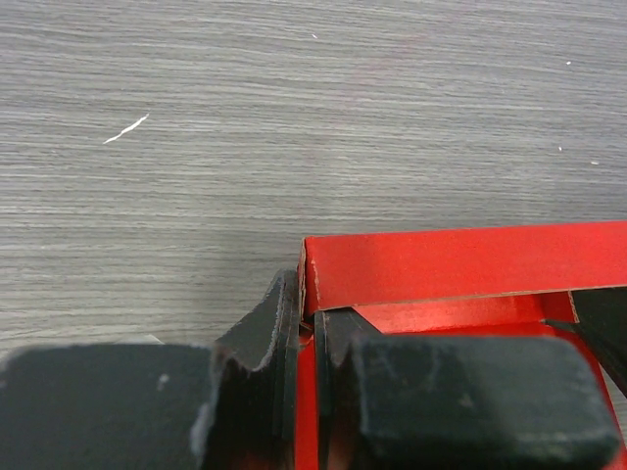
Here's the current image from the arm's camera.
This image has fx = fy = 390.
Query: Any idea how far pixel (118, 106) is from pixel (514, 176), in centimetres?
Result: approx. 21.2 cm
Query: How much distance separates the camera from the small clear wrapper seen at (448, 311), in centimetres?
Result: I don't see any small clear wrapper in this image.
